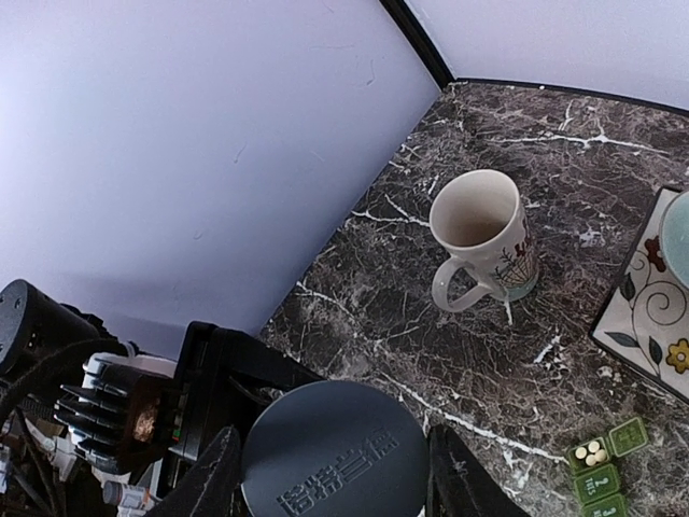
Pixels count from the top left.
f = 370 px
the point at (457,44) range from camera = 60.2 cm.
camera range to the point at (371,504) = 7.9 cm.
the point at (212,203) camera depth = 58.2 cm.
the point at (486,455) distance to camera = 32.5 cm.
